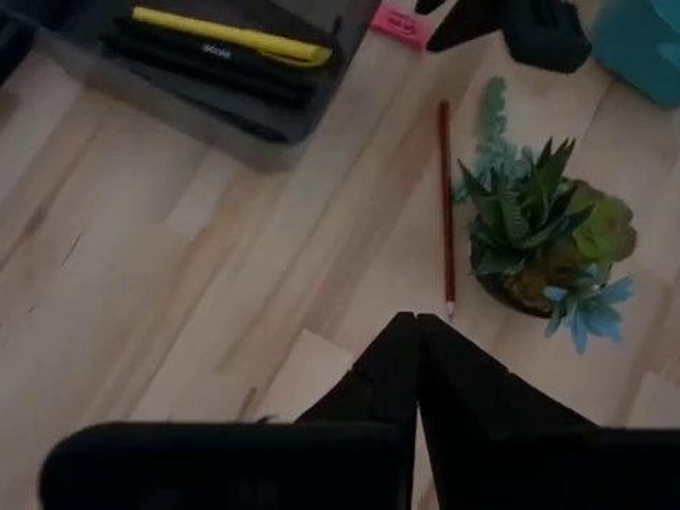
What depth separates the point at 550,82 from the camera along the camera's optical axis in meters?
0.385

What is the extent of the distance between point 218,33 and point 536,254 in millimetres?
263

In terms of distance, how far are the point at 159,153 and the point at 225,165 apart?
45 mm

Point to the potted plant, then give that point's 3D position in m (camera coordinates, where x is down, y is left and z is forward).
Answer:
(541,233), at (-0.013, -0.116, 0.255)

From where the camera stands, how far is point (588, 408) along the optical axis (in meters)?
0.355

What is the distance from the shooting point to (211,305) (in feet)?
1.052

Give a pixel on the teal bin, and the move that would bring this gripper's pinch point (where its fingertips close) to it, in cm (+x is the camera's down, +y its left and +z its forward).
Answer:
(662, 41), offset (-18.6, -23.1, 22.6)

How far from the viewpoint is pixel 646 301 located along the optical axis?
0.375m

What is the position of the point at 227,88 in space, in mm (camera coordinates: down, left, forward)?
(-120, 80, 339)

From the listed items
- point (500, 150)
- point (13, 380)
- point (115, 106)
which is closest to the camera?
point (13, 380)

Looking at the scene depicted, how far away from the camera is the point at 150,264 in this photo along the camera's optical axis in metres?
0.318

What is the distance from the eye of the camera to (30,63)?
1.059 feet

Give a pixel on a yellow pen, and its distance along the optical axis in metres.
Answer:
[230, 34], 0.332 metres

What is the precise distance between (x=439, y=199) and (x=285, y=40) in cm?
16.3

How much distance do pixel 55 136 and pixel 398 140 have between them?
0.237 m

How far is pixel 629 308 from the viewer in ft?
1.219

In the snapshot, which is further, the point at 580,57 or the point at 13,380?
the point at 13,380

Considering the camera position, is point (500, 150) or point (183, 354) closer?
point (183, 354)

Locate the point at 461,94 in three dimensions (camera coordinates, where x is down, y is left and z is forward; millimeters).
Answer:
(-132, -100, 370)

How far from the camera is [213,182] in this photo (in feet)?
1.086

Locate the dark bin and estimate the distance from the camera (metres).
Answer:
[193,78], 0.337 metres
